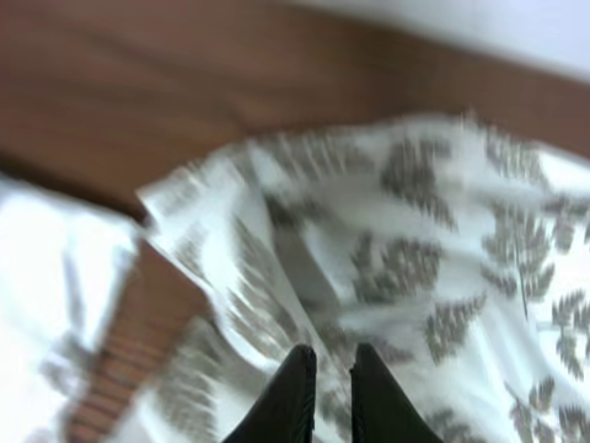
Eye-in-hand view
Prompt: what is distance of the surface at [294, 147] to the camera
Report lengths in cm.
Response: 28.0

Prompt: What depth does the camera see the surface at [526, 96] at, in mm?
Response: 282

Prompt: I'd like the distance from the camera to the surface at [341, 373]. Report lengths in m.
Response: 0.229

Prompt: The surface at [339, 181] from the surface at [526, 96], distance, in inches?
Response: 6.1

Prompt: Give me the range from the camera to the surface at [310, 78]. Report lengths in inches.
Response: 11.5

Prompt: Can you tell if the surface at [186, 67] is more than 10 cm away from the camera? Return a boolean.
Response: True

